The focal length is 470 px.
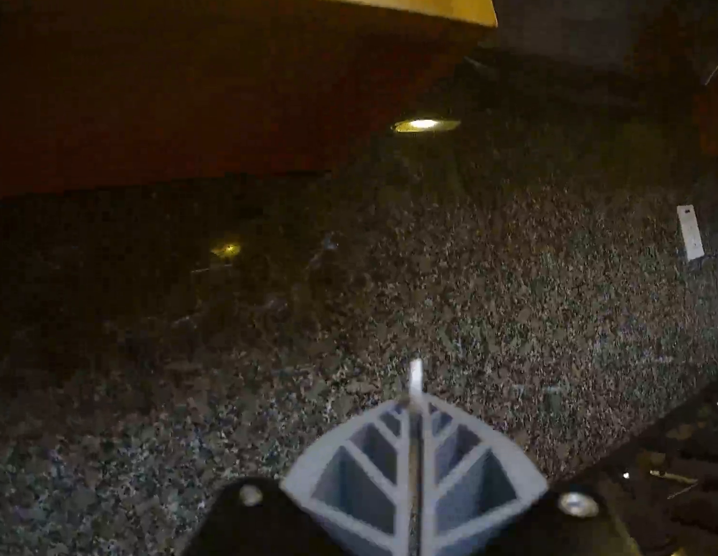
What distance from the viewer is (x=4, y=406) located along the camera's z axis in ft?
1.21

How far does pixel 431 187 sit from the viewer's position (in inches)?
22.94

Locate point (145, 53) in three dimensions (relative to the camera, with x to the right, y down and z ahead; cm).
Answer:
(-11.7, -12.0, 24.4)

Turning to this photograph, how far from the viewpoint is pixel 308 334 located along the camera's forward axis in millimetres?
490

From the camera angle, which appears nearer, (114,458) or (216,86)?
(216,86)

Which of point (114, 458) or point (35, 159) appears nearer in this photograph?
point (35, 159)

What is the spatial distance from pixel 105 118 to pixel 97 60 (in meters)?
0.07

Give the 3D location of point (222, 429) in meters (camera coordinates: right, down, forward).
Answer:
(-0.131, 0.143, 0.441)

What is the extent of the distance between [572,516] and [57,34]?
0.900ft

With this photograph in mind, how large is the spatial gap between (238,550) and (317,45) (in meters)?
0.27

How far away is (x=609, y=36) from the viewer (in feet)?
2.23

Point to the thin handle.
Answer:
(414, 385)

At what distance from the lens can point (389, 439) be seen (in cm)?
10.2

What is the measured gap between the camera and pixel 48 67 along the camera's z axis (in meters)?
0.23

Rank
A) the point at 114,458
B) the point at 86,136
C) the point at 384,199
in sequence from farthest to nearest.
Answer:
the point at 384,199
the point at 114,458
the point at 86,136

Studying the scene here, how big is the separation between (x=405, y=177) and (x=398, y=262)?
10.7 cm

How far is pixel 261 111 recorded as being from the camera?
0.35 meters

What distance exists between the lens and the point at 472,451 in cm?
9.3
